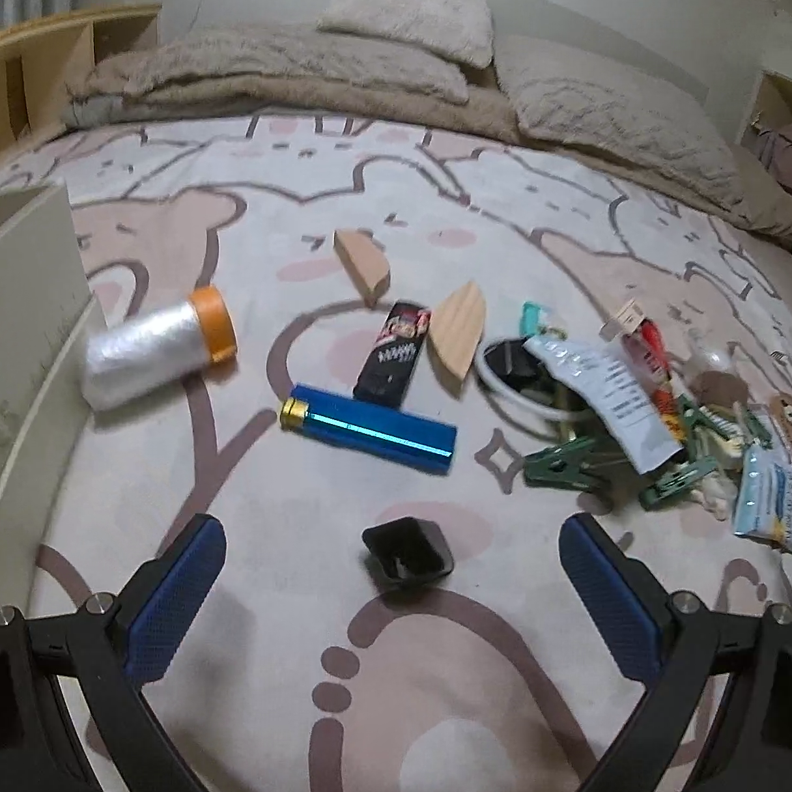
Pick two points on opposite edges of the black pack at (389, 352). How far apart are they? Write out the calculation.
Physical span ≈ 2.5 cm
Edges: (374, 346), (416, 363)
Apparent span = √((416 - 374)² + (363 - 346)²) = 45 px
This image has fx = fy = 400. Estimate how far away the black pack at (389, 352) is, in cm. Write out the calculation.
Depth = focal length · physical span / apparent span = 400 · 2.5 / 45 = 22.2 cm
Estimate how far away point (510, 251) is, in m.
0.331
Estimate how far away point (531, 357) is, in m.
0.210
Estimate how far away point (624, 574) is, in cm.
7.4
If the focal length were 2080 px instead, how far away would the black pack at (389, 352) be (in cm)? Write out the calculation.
Depth = focal length · physical span / apparent span = 2080 · 2.5 / 45 = 115.6 cm
